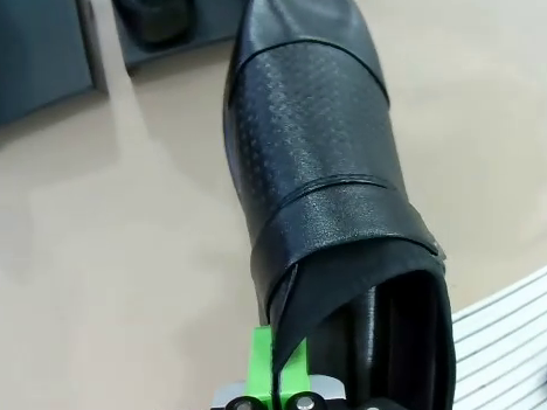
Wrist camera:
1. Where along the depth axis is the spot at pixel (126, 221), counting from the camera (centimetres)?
42.8 cm
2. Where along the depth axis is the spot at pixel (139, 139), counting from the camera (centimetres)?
44.3 cm
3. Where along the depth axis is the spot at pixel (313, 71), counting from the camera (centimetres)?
16.3 cm
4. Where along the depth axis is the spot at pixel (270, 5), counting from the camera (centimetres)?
17.9 cm
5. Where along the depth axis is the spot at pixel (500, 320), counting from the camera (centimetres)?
58.2 cm
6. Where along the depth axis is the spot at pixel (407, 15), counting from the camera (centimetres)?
50.0 cm
